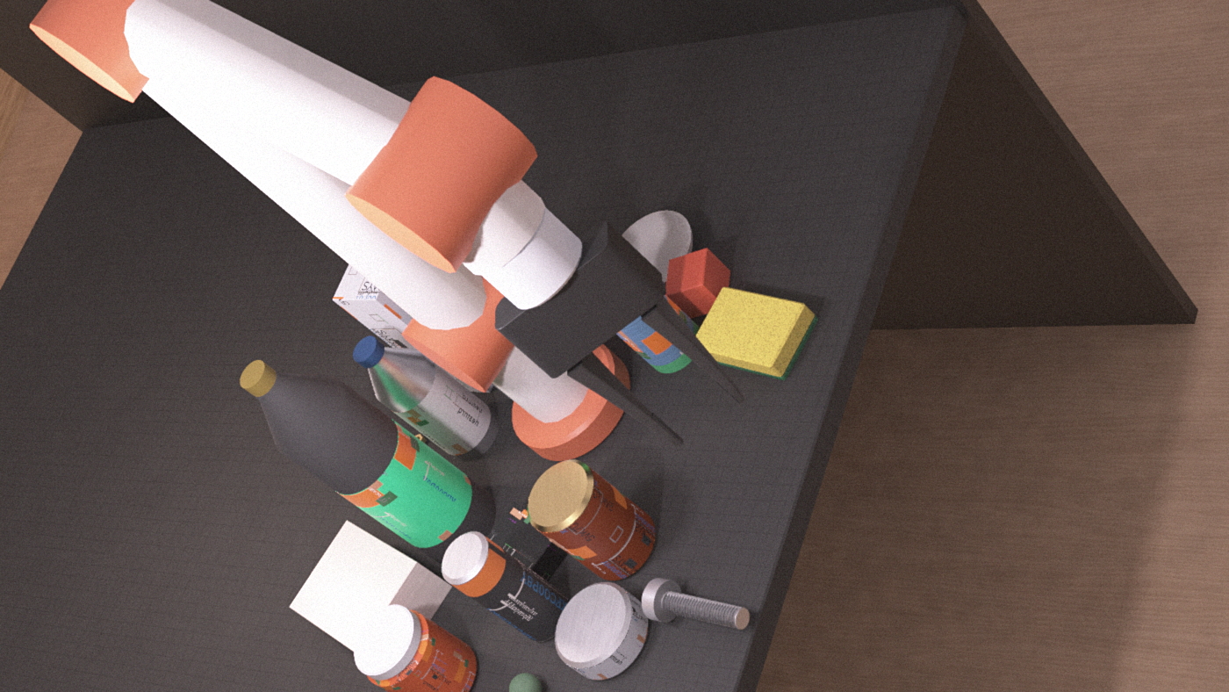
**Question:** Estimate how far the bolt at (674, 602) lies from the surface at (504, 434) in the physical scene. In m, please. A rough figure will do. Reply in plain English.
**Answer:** The real-world distance between the surface at (504, 434) and the bolt at (674, 602) is approximately 0.4 metres.

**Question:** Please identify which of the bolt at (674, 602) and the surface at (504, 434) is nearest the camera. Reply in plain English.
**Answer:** Comparing the bolt at (674, 602) and the surface at (504, 434), the smaller distance from the camera belongs to the bolt at (674, 602).

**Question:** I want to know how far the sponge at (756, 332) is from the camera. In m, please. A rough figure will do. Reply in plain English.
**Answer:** The camera depth at the sponge at (756, 332) is 1.8 metres.

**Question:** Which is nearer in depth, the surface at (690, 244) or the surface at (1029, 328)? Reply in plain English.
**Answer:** Measured from the camera, the closer of the surface at (690, 244) and the surface at (1029, 328) is the surface at (690, 244).

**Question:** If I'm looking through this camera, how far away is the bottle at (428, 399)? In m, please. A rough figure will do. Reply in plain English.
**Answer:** From the viewpoint of this photo, the bottle at (428, 399) is 2.0 metres away.

